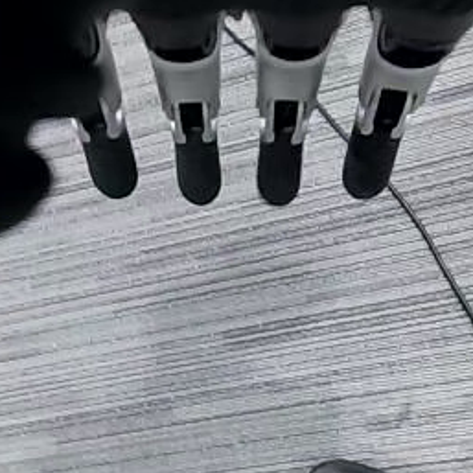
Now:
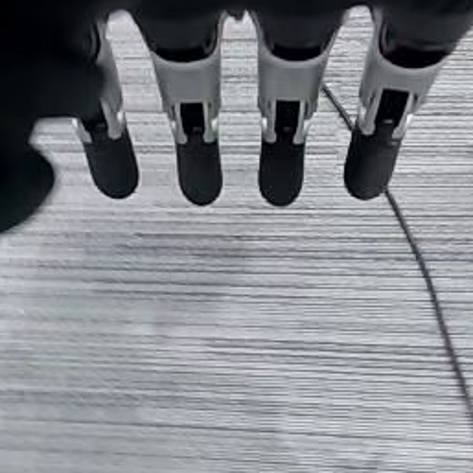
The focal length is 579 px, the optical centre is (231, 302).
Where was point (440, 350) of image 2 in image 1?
[448, 293]
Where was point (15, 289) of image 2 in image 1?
[45, 326]
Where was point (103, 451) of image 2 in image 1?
[150, 454]
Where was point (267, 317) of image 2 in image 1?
[275, 299]
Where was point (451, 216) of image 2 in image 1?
[429, 164]
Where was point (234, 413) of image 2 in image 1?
[262, 394]
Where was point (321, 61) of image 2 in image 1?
on the gripper
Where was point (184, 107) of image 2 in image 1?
on the gripper
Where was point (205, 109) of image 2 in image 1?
on the gripper
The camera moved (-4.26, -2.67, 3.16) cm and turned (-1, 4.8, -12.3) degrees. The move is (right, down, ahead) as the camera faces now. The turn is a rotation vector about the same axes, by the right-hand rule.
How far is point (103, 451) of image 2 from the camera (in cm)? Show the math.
Match in image 1: (150, 454)
Lens distortion: small
Without the rotation = (150, 454) rotated by (1, -4.8, 12.3) degrees = (71, 420)
Shift in x = 71 - 103 = -32 px
Pixels from centre = 71 - 231 = -160 px
Depth = (focal length × move right - pixels from centre × move ahead) / shift = (579 × (-4.26) - (-160) × 3.16) / (-32) = (-2466.54 - (-505.6)) / (-32) = -1960.94 / (-32) = 61.3 cm
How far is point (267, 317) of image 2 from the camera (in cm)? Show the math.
Match in image 1: (275, 299)
Lens distortion: small
Without the rotation = (275, 299) rotated by (1, -4.8, 12.3) degrees = (227, 293)
Shift in x = 227 - 267 = -40 px
Pixels from centre = 227 - 231 = -4 px
Depth = (focal length × move right - pixels from centre × move ahead) / shift = (579 × (-4.26) - (-4) × 3.16) / (-40) = (-2466.54 - (-12.64)) / (-40) = -2453.9 / (-40) = 61.3 cm
